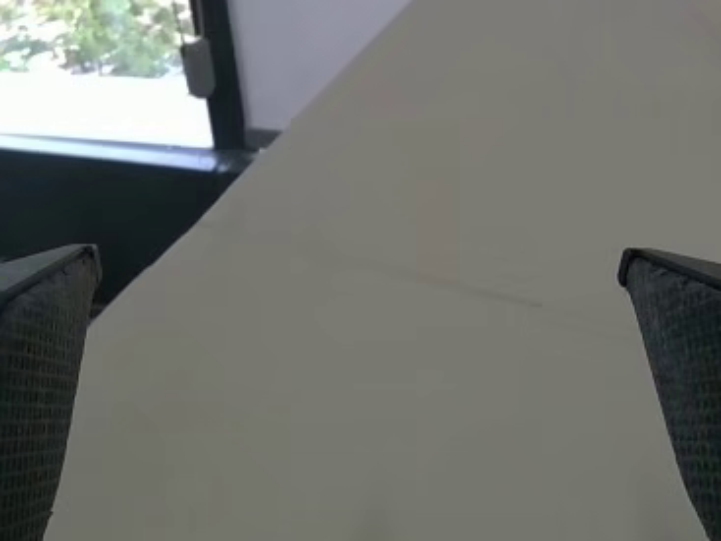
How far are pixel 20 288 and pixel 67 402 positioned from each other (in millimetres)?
17

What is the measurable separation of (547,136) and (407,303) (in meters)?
0.145

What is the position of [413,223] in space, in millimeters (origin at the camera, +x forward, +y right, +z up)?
(328, 21, 20)

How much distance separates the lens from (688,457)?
0.311 feet

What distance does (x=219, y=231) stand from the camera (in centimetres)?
33.1

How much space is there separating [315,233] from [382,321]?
6.5 centimetres

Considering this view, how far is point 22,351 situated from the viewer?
0.247ft

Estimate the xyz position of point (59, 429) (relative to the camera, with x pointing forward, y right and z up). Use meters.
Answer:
(0.085, -0.033, -0.018)

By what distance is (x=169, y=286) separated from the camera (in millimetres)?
300

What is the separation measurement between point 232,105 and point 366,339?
0.829 m

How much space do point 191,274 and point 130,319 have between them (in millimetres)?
33

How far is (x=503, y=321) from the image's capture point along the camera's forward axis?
0.274 m

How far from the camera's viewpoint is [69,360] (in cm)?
8.9

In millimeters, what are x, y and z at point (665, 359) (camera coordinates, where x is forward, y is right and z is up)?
(102, 38, -11)

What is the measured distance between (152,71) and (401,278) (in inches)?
34.75

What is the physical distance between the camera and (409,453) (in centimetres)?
22.3

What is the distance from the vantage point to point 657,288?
0.103m

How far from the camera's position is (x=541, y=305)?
281 mm
